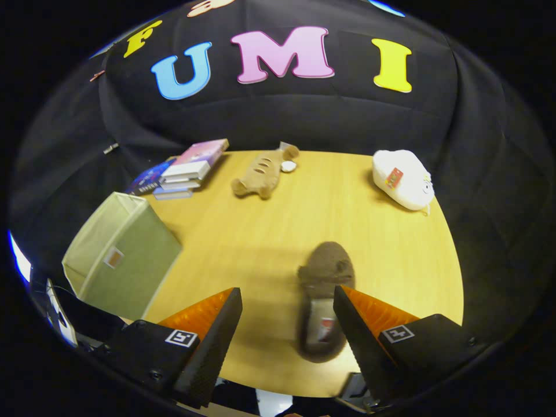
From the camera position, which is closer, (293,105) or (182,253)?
(182,253)

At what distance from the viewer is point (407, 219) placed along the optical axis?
1.219 ft

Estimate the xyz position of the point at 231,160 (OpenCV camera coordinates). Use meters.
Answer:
(-0.188, -0.223, 0.736)

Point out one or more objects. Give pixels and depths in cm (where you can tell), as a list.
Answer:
- counter (260,231): 41.2 cm
- brown fuzzy slipper (325,289): 23.3 cm
- green fabric storage box (118,258)

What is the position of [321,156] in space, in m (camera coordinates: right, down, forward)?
(0.153, -0.215, 0.649)

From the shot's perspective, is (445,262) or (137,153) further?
(137,153)

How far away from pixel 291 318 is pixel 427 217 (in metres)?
0.407

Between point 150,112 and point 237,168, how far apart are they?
2.277ft

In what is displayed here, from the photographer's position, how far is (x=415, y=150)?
626mm

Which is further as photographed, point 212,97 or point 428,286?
point 212,97

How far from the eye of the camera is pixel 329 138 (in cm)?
69.5

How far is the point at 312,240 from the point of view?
37.1 cm

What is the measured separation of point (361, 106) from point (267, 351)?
0.833 m

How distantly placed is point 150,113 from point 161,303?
1.028m

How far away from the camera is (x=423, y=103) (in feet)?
1.496

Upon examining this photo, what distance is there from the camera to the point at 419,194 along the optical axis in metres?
0.337

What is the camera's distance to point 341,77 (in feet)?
1.588

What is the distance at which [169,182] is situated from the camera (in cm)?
55.2
